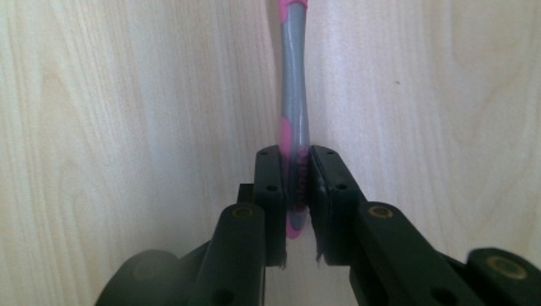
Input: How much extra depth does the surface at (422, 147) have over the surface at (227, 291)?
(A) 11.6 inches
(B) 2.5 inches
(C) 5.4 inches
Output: B
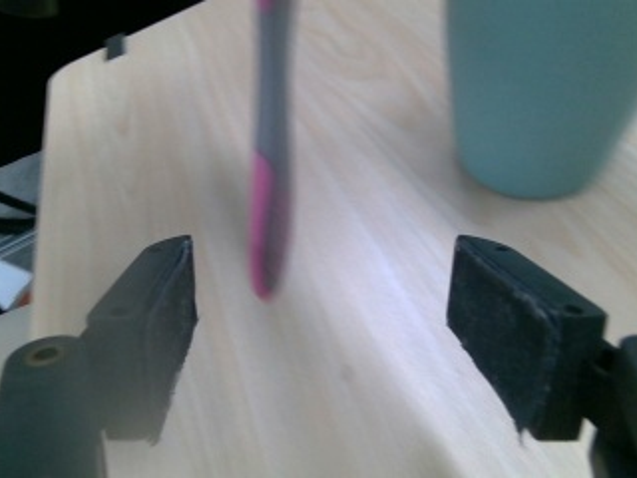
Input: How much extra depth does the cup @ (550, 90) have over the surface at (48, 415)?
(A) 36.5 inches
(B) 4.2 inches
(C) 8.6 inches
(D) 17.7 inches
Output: B
